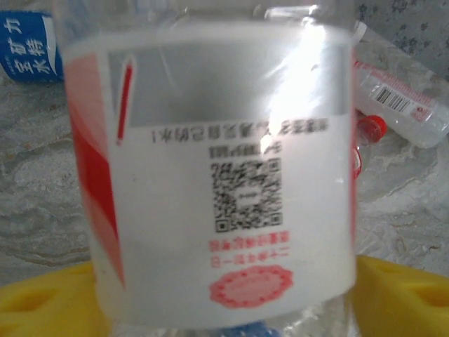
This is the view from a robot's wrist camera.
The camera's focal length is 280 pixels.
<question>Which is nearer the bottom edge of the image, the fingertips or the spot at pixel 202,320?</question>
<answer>The spot at pixel 202,320 is closer to the bottom edge than the fingertips.</answer>
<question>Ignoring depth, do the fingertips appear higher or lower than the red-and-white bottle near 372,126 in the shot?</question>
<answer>In the shot, the fingertips appear lower than the red-and-white bottle near 372,126.</answer>
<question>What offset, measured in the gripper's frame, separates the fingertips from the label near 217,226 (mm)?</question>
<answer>The displacement from the fingertips to the label near 217,226 in the end-effector frame is 3 mm left, 36 mm up and 22 mm back.</answer>
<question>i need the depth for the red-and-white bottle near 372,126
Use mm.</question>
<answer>The red-and-white bottle near 372,126 sits 307 mm from the camera.</answer>
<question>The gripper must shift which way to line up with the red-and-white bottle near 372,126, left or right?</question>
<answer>Aligning the TCP with the red-and-white bottle near 372,126 requires a shift to the right.</answer>
